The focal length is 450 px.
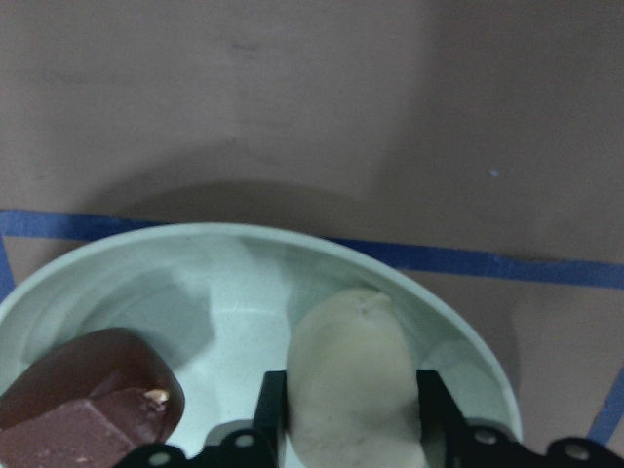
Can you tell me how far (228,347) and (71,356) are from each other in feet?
0.173

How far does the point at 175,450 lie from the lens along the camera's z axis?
10.7cm

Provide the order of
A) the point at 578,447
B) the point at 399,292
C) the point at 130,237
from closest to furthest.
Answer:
the point at 578,447 → the point at 130,237 → the point at 399,292

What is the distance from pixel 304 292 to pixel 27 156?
10.0 centimetres

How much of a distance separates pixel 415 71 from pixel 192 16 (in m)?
0.063

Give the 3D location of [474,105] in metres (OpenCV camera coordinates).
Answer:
(0.045, -0.037, 0.129)

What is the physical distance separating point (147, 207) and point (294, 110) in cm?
5.9

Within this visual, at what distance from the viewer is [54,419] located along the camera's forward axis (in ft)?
0.437

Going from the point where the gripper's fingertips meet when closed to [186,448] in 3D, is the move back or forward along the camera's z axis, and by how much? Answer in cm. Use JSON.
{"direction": "forward", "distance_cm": 3.7}

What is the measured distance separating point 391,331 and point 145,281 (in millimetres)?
86

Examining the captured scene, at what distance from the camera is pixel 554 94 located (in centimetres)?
12.7

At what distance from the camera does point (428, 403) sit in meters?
0.136

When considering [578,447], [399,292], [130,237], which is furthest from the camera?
[399,292]

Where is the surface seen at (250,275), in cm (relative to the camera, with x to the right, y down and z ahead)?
(-2.3, 1.5, 15.5)

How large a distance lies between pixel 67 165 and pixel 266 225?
6.6 cm

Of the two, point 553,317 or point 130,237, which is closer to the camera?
point 130,237

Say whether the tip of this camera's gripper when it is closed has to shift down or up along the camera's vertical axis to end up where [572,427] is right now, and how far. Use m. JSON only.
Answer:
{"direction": "down", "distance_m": 0.021}

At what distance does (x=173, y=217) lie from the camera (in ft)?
0.493

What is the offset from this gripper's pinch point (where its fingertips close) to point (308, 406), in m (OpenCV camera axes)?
(-0.014, -0.006, -0.022)

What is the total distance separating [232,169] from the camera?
142 millimetres

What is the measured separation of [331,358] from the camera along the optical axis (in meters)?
0.140

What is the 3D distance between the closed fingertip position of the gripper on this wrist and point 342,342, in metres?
0.031

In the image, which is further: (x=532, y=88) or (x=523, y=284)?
(x=523, y=284)

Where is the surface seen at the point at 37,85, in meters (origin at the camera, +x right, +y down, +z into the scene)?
(-0.083, -0.044, 0.133)

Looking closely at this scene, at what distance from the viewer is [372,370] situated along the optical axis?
14.1cm

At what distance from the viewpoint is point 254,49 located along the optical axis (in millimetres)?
126
